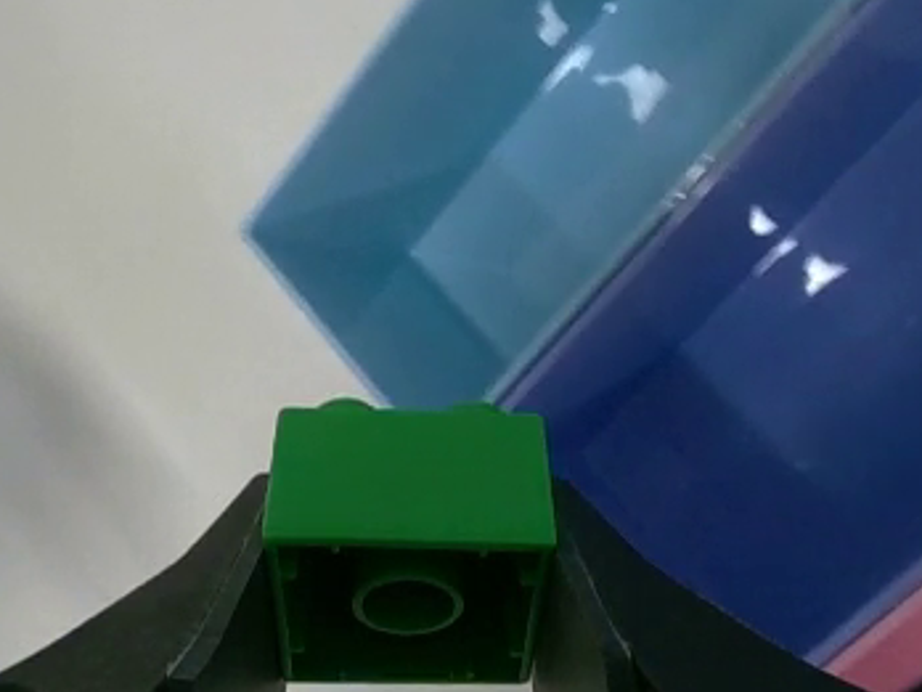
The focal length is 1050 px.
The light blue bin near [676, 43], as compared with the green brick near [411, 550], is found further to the right in the image.
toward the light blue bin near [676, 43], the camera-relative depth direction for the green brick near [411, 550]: farther
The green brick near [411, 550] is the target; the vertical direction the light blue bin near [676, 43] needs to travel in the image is down.
